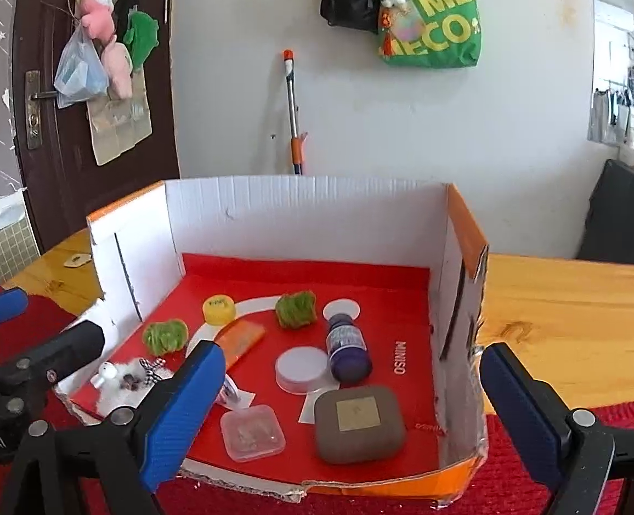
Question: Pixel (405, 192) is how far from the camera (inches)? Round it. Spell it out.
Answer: eleven inches

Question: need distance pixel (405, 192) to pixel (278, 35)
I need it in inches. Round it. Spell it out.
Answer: forty-five inches

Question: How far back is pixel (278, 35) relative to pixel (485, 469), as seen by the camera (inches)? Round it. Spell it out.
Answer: thirty-seven inches

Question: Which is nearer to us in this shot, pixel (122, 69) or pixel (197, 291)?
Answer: pixel (197, 291)

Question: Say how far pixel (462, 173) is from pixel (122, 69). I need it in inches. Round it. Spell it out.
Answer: fifty-one inches

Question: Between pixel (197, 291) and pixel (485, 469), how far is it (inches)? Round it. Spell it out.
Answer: twelve inches

